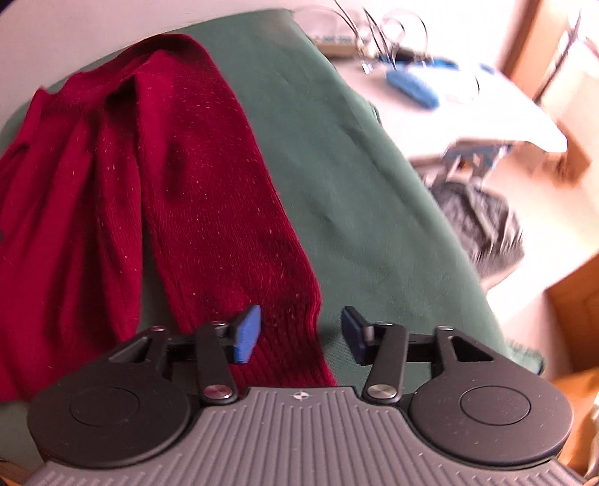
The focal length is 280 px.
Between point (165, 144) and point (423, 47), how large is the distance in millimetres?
827

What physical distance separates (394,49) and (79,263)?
744 mm

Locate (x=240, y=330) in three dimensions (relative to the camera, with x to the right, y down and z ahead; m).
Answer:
(-0.021, 0.029, 0.092)

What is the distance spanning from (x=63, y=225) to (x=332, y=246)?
22.1cm

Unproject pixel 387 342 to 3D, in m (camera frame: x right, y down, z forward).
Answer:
(0.027, 0.029, 0.080)

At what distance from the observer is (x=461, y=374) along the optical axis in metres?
0.058

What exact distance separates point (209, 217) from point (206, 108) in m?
0.118

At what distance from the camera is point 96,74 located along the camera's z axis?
0.320m

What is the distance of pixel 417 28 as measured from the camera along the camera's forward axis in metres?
0.564

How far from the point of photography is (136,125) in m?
0.208

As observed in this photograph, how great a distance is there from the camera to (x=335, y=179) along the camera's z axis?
20.7 cm

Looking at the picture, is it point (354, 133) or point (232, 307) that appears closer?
point (232, 307)

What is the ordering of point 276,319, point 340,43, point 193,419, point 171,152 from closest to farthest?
point 193,419 < point 276,319 < point 171,152 < point 340,43

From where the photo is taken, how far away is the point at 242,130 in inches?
7.84

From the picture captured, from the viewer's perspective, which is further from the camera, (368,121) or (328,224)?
(368,121)

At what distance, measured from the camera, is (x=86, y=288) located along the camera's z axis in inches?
5.65

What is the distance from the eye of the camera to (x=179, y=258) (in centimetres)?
14.8
